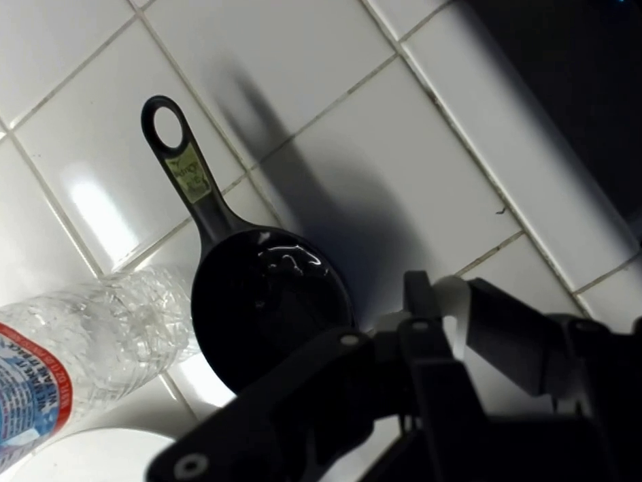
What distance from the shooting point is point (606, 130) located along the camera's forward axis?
1015 mm

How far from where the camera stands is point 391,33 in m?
0.257

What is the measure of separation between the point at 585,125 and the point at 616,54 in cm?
15.7

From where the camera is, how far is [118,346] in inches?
9.31

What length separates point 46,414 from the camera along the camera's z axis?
19.2cm

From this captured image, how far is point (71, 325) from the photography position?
0.223m

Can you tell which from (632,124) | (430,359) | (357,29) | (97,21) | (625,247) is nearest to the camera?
(430,359)

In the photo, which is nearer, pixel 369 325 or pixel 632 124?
pixel 369 325

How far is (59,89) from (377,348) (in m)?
0.284

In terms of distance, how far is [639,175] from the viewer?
996 millimetres

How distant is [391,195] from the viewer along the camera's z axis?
26.2 cm

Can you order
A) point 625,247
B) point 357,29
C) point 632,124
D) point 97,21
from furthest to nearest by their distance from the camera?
point 632,124 > point 97,21 > point 357,29 > point 625,247

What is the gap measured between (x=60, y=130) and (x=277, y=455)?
11.55 inches

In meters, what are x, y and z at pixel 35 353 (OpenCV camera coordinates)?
(-0.107, 0.043, 0.197)

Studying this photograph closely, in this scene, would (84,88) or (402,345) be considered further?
(84,88)

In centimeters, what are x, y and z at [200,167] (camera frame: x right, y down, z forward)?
(-5.8, -3.6, 25.0)

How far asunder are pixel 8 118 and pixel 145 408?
0.647ft

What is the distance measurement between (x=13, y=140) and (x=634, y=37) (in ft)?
3.699

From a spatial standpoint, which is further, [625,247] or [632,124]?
[632,124]

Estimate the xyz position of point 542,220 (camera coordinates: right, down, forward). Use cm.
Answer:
(11.0, -1.0, 24.1)

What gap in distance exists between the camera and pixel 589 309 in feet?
0.776

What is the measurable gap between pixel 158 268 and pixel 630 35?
110.2 centimetres

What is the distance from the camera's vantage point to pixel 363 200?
26.6 cm
